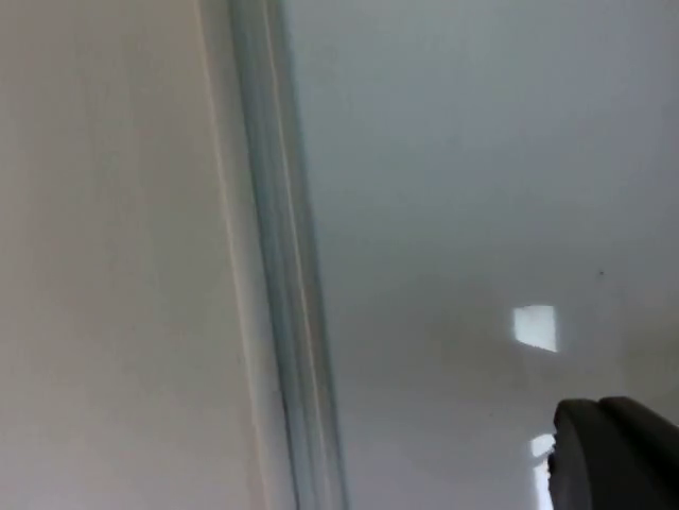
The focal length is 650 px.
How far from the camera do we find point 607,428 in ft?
0.34

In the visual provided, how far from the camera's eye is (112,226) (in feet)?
0.47

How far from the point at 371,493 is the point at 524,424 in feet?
0.13

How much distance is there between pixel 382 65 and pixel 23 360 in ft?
0.33

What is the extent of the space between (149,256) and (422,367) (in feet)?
0.22

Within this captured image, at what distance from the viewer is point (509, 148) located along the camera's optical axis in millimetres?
151

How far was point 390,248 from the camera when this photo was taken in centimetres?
14.9

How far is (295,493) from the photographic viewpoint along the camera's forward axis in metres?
0.15

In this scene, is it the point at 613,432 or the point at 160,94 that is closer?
the point at 613,432

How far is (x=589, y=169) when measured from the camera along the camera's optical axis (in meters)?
0.15

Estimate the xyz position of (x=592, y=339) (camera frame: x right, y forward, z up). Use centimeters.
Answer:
(5.9, 15.5, -1.7)

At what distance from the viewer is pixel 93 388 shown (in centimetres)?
14.4

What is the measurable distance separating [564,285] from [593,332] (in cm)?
1.3

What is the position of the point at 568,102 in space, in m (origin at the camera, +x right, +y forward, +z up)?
(0.052, 0.152, 0.038)

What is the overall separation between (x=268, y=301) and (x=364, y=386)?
0.03 m

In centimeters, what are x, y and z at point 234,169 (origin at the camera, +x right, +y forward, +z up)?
(-2.4, 14.5, 2.2)

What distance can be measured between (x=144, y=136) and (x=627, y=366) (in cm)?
12.3

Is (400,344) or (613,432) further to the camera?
(400,344)

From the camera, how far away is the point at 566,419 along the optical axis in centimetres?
11.2

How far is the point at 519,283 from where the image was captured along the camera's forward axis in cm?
15.3

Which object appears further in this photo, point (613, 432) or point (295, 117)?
point (295, 117)
